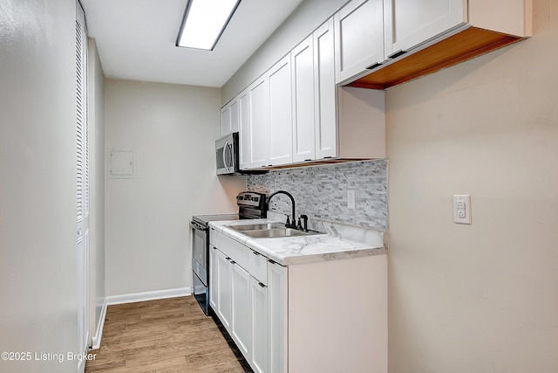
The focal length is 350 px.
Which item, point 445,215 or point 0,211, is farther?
point 445,215

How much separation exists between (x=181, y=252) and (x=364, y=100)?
2.96m

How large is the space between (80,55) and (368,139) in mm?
1921

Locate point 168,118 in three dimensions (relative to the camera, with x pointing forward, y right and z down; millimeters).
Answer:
(4051, -1268, -782)

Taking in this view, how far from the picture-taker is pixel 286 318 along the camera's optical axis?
178 centimetres

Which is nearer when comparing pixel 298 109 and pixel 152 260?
pixel 298 109

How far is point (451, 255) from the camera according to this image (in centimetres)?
159

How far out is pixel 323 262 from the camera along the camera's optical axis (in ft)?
6.10

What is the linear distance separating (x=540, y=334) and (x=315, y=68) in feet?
5.36

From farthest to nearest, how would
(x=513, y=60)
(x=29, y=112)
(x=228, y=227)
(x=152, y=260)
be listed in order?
(x=152, y=260) → (x=228, y=227) → (x=513, y=60) → (x=29, y=112)

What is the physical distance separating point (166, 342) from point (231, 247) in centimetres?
98

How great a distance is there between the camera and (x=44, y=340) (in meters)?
1.04

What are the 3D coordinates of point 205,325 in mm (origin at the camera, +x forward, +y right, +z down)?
(3191, -667, 1256)

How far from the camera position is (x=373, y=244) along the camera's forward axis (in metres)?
2.07

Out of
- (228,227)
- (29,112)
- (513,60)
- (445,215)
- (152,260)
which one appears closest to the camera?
(29,112)

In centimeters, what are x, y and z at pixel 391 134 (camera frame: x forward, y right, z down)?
(195, 62, -29)

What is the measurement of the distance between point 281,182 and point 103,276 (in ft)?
6.55

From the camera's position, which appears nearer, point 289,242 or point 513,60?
point 513,60

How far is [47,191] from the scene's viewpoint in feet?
3.66

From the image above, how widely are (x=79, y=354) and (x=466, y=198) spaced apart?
228 centimetres

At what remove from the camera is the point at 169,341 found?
2.87 meters

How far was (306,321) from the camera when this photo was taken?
1817 mm

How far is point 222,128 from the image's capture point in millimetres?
4129
